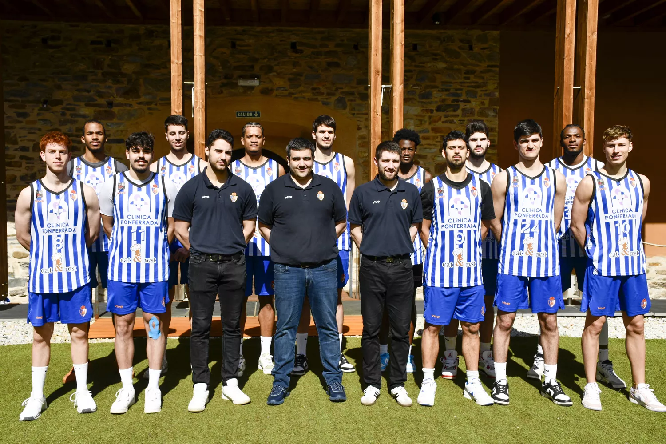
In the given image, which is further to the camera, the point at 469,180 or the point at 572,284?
the point at 572,284

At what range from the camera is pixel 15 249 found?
714 centimetres

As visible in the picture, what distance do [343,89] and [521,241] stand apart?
15.9 feet

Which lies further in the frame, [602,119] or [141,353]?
[602,119]

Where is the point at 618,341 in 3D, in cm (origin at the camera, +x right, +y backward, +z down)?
(264, -495, 111)

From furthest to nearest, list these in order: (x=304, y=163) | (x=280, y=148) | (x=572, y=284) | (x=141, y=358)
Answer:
(x=280, y=148)
(x=572, y=284)
(x=141, y=358)
(x=304, y=163)

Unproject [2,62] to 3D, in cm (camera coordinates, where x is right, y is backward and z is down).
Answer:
(-450, -730, -217)

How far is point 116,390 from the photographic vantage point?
3760mm

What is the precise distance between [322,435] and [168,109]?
5.83 meters

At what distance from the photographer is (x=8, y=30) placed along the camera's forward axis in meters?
7.32

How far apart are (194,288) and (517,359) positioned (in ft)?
9.05

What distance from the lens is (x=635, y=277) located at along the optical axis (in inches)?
139

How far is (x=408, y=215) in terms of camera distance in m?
3.51

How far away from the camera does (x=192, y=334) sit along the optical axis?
11.5ft

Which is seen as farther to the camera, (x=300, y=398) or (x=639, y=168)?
(x=639, y=168)

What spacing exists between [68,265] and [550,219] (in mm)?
3082

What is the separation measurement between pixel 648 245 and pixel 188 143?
668cm

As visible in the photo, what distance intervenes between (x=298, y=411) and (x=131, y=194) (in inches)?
68.9

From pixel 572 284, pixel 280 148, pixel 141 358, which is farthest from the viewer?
pixel 280 148

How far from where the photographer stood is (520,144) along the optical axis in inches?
142

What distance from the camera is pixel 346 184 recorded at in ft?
13.7

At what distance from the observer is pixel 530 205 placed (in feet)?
11.5

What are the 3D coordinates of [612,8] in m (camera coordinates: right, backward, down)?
(3.69, -7.07, -2.81)
